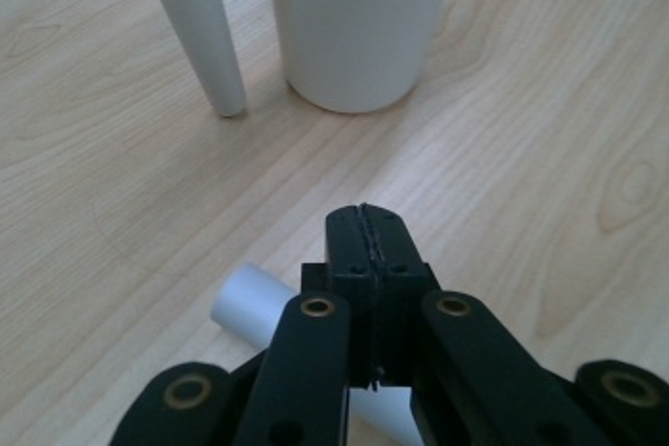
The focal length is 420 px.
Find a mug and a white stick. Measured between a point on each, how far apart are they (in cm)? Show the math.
Mug: at (353, 31), depth ~ 15.3 cm
White stick: at (210, 52), depth ~ 16.1 cm
Offset in the image plane ~ 5.5 cm
Depth offset = 16.1 - 15.3 = 0.8 cm
Distance = sqrt(offset in the image plane**2 + depth offset**2) = sqrt(5.5**2 + 0.8**2) = 5.6 cm
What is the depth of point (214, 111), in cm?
20.4
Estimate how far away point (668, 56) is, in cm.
21.4
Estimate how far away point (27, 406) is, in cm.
15.2
